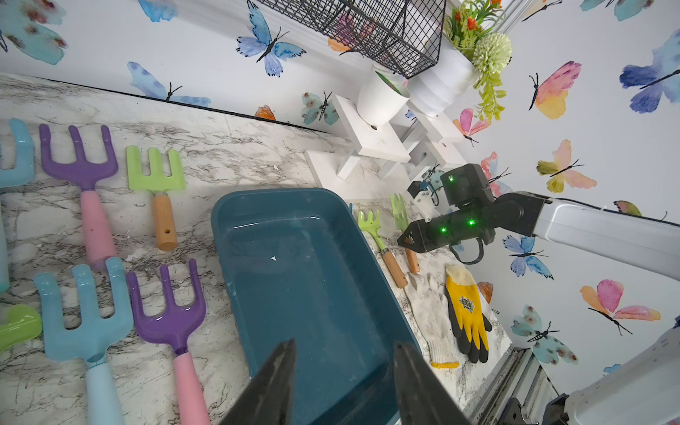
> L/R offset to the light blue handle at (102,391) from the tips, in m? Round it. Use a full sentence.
With respect to the gripper tips, the lateral displacement of the light blue handle at (102,391) is 0.23 m to the left.
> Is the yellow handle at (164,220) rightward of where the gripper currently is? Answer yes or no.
no
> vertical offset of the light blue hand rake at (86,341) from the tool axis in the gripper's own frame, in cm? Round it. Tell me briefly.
Move the gripper 13 cm down.
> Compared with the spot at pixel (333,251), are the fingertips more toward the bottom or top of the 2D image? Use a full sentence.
The fingertips are nearer the bottom of the 2D image than the spot at pixel (333,251).
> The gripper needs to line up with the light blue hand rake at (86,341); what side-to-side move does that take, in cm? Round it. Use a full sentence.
The horizontal offset in the image from the tool tip to the light blue hand rake at (86,341) is 27 cm to the left.
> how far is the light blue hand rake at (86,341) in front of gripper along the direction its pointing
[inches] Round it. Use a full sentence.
Only counting the approach direction, the light blue hand rake at (86,341) is forward of the fingertip plane by 4 in.
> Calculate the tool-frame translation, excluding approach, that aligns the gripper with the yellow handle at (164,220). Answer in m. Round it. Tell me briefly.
You'd move 0.25 m to the left and 0.06 m down.
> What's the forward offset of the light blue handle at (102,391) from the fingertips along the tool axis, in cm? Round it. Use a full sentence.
Looking down the gripper's axis, the fingertips are behind the light blue handle at (102,391) by 7 cm.
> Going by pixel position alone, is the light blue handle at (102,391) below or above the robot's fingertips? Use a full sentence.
In the picture, the light blue handle at (102,391) is below the robot's fingertips.
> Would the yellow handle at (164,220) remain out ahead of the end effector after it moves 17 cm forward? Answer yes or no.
yes
